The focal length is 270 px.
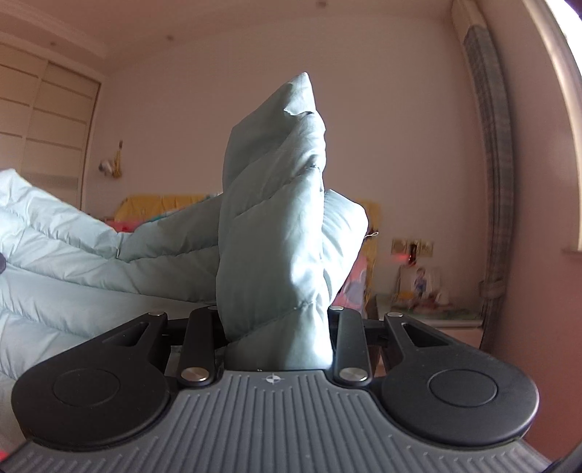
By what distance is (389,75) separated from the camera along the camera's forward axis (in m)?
1.395

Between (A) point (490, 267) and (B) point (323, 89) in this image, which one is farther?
(B) point (323, 89)

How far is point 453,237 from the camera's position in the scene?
1333 millimetres

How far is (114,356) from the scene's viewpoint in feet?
0.187

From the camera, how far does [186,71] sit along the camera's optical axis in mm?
1843

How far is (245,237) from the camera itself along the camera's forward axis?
9.0 cm

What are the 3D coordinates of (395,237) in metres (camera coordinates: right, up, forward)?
(0.627, -0.011, 1.434)

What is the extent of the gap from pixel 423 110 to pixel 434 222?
0.681 meters

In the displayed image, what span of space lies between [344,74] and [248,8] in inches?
37.84

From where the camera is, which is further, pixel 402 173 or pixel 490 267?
pixel 402 173

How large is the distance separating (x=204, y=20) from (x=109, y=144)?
56.06 inches

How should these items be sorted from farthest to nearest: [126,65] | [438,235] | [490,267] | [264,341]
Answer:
[126,65] > [438,235] > [490,267] > [264,341]

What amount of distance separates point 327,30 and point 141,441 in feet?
6.908

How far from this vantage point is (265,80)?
64.79 inches

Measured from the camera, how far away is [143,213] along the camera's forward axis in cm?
186.1

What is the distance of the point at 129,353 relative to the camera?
60 mm

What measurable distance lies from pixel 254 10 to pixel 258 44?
33.2 centimetres

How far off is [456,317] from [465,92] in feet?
4.409

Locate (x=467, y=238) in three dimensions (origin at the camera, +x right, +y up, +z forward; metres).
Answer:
(1.066, -0.018, 1.306)

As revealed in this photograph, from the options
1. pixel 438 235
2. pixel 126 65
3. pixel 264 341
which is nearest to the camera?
pixel 264 341

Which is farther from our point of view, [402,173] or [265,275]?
[402,173]

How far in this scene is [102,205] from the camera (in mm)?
2114

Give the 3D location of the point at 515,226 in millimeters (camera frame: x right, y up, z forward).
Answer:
(1161, 46, 985)
